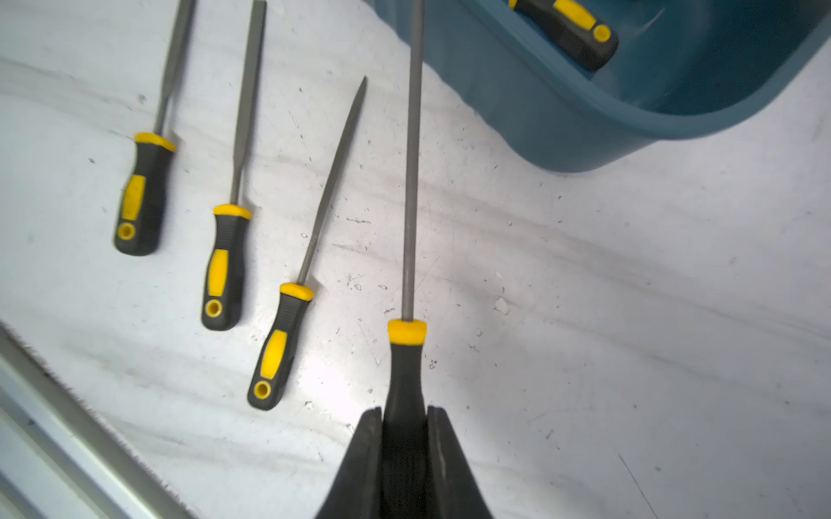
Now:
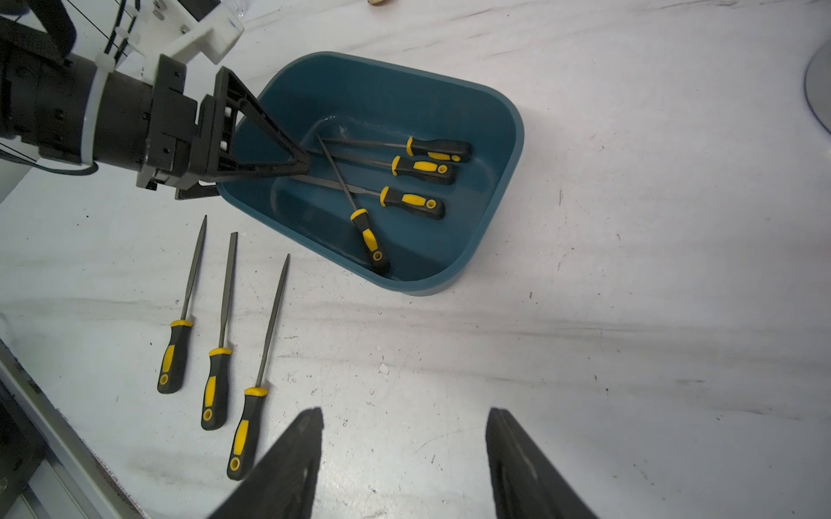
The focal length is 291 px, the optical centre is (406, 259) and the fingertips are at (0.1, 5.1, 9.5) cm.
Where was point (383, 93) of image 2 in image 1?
out of view
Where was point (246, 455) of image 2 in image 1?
[279, 379]
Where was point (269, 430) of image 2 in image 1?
[312, 348]
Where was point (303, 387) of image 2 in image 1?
[372, 301]
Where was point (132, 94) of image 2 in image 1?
out of view
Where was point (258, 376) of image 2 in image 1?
[301, 269]
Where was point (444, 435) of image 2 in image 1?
[570, 410]
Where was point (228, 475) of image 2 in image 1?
[248, 400]
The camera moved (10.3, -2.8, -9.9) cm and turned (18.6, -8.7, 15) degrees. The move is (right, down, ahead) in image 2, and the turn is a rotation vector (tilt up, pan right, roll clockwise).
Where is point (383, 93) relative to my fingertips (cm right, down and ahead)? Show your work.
Match in image 1: out of view, so can't triangulate
Depth ≈ 27.6 cm
Right of the camera ≈ -2.2 cm
Down from the camera ≈ -14.7 cm
Offset = (right, down, depth) - fingertips = (-2.2, -14.7, 27.6) - (0.1, 5.1, 9.5) = (-2.3, -19.8, 18.1) cm
Between the fingers? no
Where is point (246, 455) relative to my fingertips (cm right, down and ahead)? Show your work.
Match in image 1: (279, 379)
Lens distortion: small
Without the rotation = (279, 379) rotated by (-18.6, 8.7, -15) degrees = (360, 532)
Shift in x = 360 - 246 = 114 px
Pixels from centre = 360 - 406 = -46 px
Depth = (focal length * move right - pixels from centre * move ahead) / shift = (291 * 10.3 - (-46) * (-9.9)) / 114 = (2997.3 - 455.4) / 114 = 2541.9 / 114 = 22.3 cm
Right of the camera ≈ -12.3 cm
Down from the camera ≈ 14.0 cm
Offset = (right, down, depth) - fingertips = (-12.3, 14.0, 22.3) - (0.1, 5.1, 9.5) = (-12.4, 8.9, 12.8) cm
Between the fingers? no
